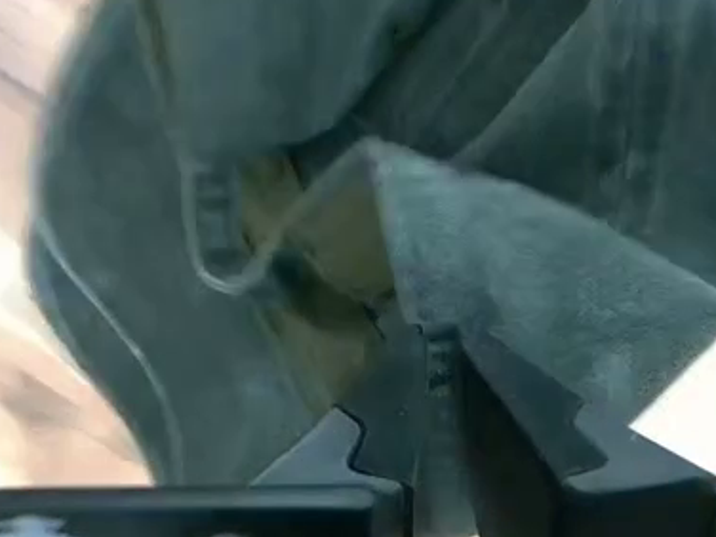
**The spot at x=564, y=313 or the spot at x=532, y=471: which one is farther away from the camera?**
the spot at x=564, y=313

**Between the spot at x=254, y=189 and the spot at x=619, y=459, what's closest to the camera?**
the spot at x=619, y=459

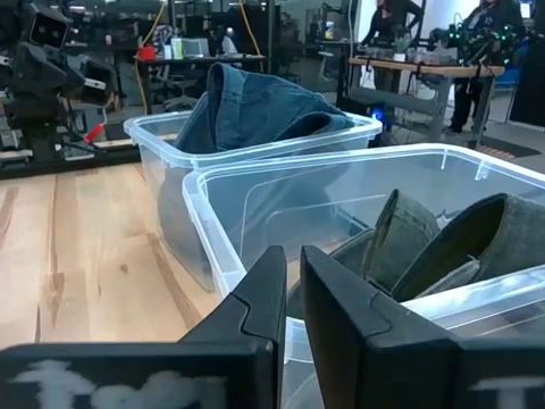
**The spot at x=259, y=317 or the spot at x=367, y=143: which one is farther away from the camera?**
the spot at x=367, y=143

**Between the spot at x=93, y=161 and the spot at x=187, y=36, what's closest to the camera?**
the spot at x=93, y=161

